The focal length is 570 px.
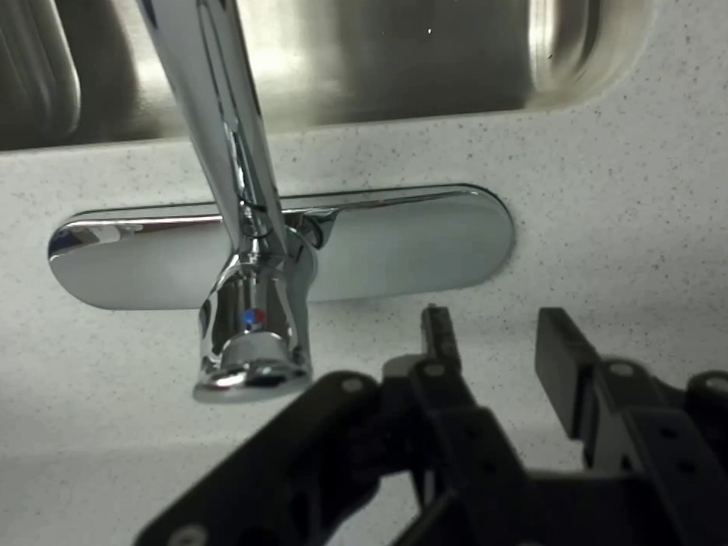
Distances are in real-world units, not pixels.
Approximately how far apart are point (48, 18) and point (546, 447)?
0.448 metres

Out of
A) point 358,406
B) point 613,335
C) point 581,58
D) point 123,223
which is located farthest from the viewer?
point 581,58

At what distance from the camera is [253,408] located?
1.248ft

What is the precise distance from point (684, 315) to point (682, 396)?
0.242m

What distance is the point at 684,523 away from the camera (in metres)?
0.073

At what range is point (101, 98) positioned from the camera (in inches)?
16.67

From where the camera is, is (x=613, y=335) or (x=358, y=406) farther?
(x=613, y=335)

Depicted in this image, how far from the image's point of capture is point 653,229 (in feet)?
1.006

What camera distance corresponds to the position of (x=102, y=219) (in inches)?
12.37

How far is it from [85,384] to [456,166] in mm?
275

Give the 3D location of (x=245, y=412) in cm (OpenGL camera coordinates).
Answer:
(-7.9, -9.4, -38.2)

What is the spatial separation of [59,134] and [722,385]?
0.427 metres

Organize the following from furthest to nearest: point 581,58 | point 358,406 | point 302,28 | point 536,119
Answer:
point 302,28 > point 581,58 > point 536,119 > point 358,406

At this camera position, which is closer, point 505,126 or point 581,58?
point 505,126

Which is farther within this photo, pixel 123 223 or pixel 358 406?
pixel 123 223

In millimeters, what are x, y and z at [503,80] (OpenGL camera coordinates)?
(100, 137, -399)

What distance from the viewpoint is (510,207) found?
30.3 centimetres

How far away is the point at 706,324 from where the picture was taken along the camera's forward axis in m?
0.335

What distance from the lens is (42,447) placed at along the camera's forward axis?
15.98 inches

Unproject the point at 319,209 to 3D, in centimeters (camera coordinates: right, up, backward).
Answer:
(-2.3, 3.4, -30.3)

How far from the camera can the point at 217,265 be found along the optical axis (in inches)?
12.54

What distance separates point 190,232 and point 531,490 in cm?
26.3

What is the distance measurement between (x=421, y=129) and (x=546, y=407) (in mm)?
205
